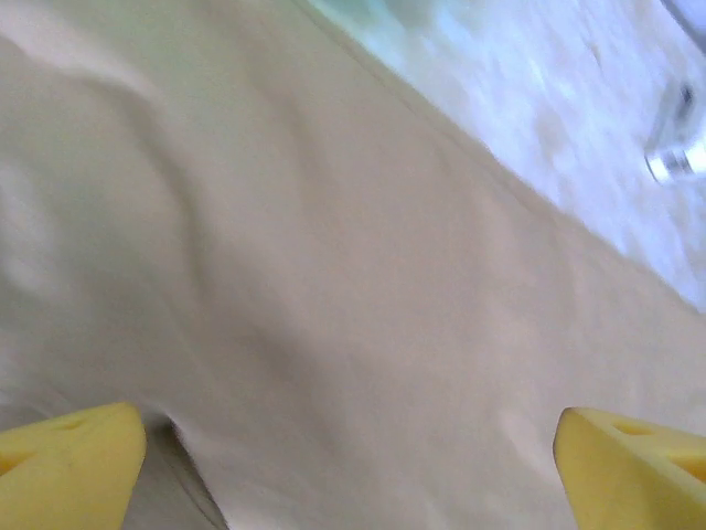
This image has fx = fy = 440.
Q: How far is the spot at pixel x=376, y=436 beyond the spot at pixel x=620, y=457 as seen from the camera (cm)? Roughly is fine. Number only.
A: 14
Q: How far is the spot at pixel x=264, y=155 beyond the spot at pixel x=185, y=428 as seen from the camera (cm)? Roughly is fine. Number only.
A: 3
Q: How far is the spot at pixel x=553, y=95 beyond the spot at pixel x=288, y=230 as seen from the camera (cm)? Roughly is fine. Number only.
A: 10
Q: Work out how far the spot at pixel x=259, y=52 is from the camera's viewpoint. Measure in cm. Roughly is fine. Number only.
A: 21
